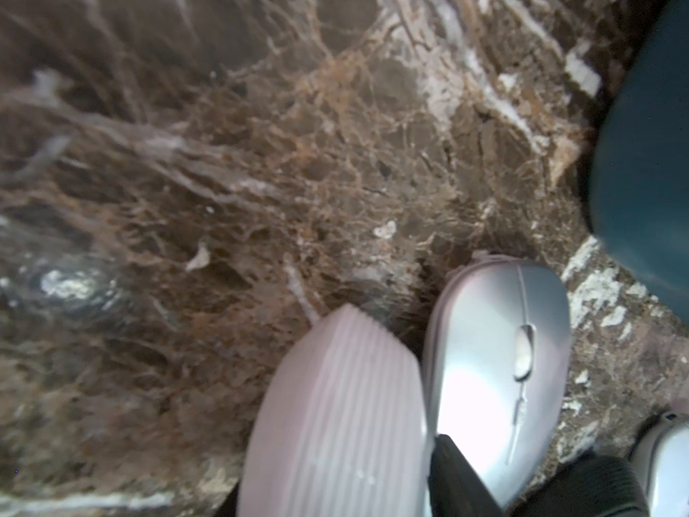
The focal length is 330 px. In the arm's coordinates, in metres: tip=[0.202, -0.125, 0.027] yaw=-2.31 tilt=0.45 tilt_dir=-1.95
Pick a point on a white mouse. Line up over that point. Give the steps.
White mouse: at (672, 452)
Spot straight below the gripper: (340, 411)
Error right in the picture ~ 0.195 m
Error up in the picture ~ -0.080 m
Picture right, in the arm's axes = (cos(yaw), sin(yaw)) = (cos(-2.31), sin(-2.31)) = (-0.674, -0.739)
Picture up, in the arm's axes = (-sin(yaw), cos(yaw)) = (0.739, -0.674)
Move = error right * picture right + error up * picture up = 0.195 * (-0.674, -0.739) + (-0.080) * (0.739, -0.674) = (-0.191, -0.090) m
New position = tip + move = (0.202, -0.125) + (-0.191, -0.090) = (0.011, -0.215) m
Distance to move = sqrt((-0.191)**2 + (-0.090)**2) = 0.211 m
Lined up before the move (within 0.02 m)? 0.211 >= 0.02, so no
